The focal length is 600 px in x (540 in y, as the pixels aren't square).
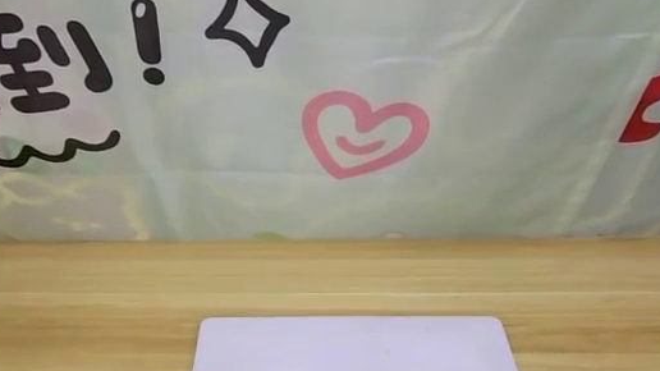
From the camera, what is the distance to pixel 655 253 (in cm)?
70.5

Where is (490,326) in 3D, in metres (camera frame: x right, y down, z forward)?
(0.161, 0.157, 0.590)

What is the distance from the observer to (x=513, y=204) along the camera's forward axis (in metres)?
0.694

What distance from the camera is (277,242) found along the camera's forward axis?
0.717m

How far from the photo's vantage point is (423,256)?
699mm

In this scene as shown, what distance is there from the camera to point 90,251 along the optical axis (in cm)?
70.5

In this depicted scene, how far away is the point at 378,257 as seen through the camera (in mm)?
695

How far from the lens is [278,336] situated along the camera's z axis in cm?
56.7

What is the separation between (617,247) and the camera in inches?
28.09

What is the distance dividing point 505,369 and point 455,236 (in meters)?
0.221

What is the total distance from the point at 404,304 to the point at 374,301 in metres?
0.031

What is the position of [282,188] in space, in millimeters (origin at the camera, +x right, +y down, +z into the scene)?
(-52, 5, 660)

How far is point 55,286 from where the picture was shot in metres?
0.641

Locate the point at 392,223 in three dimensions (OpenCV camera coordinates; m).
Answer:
(0.073, 0.051, 0.705)
